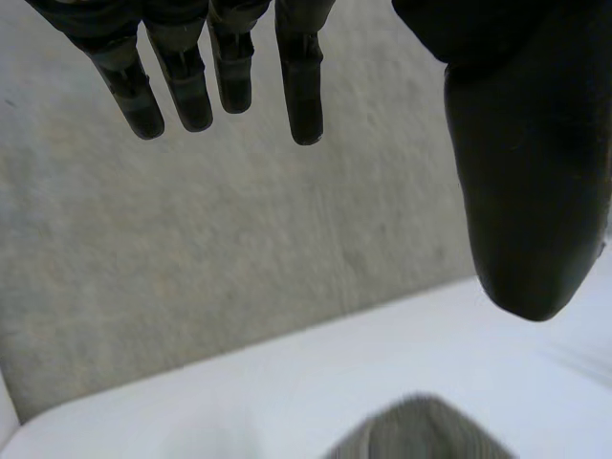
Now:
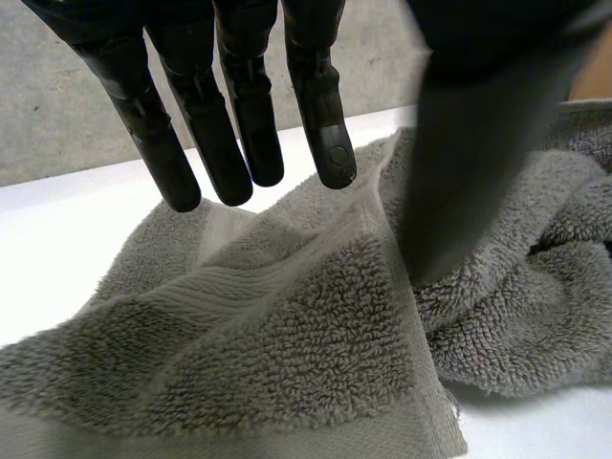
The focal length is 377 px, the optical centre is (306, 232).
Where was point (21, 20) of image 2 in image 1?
[226, 233]
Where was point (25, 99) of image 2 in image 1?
[222, 291]
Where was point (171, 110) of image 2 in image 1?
[331, 285]
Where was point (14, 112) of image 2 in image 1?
[213, 301]
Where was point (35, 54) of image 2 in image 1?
[232, 256]
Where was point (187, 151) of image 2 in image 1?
[345, 320]
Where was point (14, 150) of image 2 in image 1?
[210, 331]
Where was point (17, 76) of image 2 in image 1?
[219, 274]
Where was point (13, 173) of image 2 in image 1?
[207, 350]
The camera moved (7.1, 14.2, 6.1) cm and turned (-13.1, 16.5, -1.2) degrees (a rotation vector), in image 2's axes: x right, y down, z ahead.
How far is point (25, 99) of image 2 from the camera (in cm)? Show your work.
Match in image 1: (222, 291)
Lens distortion: small
Without the rotation = (222, 291) rotated by (13.1, -16.5, 1.2) degrees = (97, 202)
Parallax in y = 202 - 99 = 103 px
Pixels from centre = 202 - 232 = -30 px
Depth = (focal length * move down - pixels from centre * move ahead) / parallax = (377 * 14.2 - (-30) * 6.1) / 103 = (5353.4 - (-183)) / 103 = 5536.4 / 103 = 53.8 cm
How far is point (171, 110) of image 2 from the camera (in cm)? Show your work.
Match in image 1: (331, 285)
Lens distortion: small
Without the rotation = (331, 285) rotated by (13.1, -16.5, 1.2) degrees = (220, 197)
Parallax in y = 197 - 110 = 87 px
Pixels from centre = 197 - 232 = -35 px
Depth = (focal length * move down - pixels from centre * move ahead) / parallax = (377 * 14.2 - (-35) * 6.1) / 87 = (5353.4 - (-213.5)) / 87 = 5566.9 / 87 = 64.0 cm
